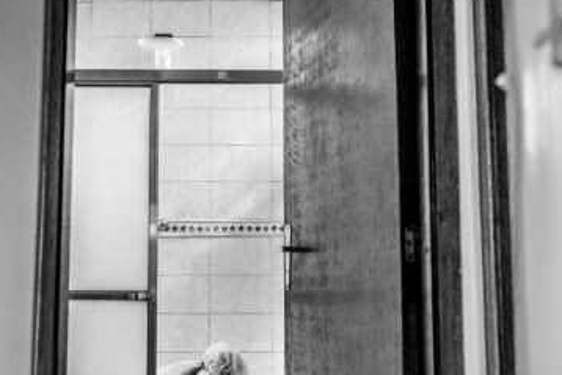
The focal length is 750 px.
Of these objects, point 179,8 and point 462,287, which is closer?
point 462,287

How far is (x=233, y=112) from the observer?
4.08m

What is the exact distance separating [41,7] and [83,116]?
1915 mm

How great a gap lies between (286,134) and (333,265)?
609 millimetres

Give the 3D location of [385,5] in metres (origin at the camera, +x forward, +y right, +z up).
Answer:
(1.79, 0.24, 0.42)

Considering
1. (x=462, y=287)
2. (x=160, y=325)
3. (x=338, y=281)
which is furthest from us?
(x=160, y=325)

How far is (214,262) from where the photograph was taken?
397 centimetres

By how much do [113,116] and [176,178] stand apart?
0.60 m

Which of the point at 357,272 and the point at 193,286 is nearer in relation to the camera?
the point at 357,272

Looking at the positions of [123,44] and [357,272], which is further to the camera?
[123,44]

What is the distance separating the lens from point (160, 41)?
3916mm

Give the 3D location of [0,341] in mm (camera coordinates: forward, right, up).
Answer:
(1552, -600, -329)

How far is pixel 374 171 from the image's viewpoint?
1.78 meters

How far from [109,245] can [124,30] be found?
4.04 feet

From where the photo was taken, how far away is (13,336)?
1.55 m

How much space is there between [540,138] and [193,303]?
3.76 m

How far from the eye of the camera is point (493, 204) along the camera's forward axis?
1.53 m

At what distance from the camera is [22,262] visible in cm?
158

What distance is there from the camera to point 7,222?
1591 mm

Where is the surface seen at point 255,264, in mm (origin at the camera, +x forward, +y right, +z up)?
(3985, -141, -415)

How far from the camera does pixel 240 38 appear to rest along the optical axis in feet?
13.4

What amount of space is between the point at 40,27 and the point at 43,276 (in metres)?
0.56

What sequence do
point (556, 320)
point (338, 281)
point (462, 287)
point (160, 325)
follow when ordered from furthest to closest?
point (160, 325)
point (338, 281)
point (462, 287)
point (556, 320)
